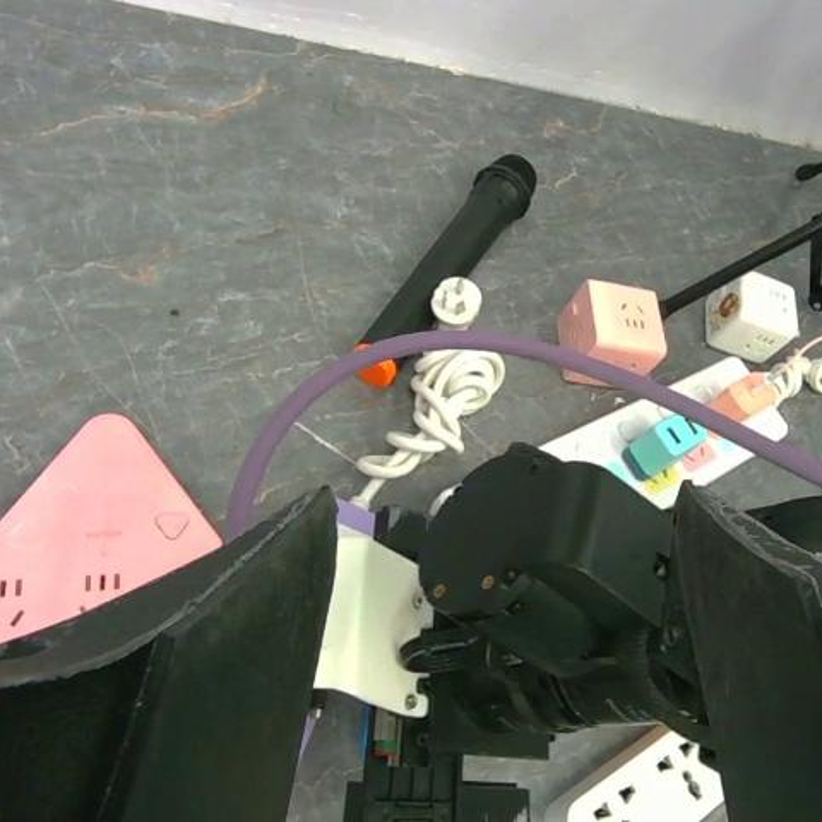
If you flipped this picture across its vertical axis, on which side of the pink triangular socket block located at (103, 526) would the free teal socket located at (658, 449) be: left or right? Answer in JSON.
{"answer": "left"}
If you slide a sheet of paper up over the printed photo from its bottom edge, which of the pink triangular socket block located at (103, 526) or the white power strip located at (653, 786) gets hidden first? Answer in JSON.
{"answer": "the white power strip"}
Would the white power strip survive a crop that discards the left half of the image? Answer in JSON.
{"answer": "yes"}
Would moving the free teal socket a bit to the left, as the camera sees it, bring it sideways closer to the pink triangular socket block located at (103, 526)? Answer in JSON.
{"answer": "yes"}
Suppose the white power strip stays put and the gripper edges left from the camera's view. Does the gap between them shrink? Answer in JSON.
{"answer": "no"}
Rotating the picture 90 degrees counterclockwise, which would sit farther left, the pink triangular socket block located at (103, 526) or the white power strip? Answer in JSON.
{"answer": "the pink triangular socket block"}
